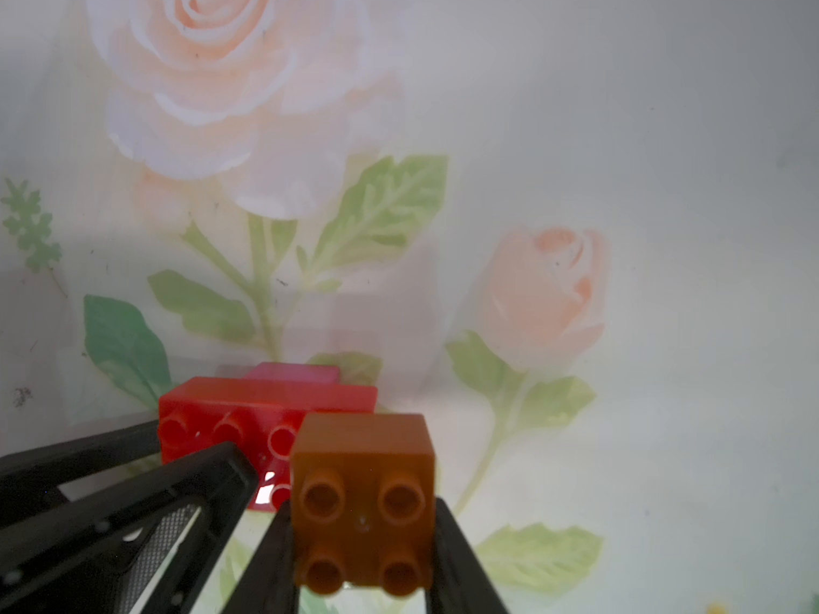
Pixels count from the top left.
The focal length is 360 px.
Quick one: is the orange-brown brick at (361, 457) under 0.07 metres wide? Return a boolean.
True
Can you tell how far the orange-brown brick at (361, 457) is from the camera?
78 millimetres.
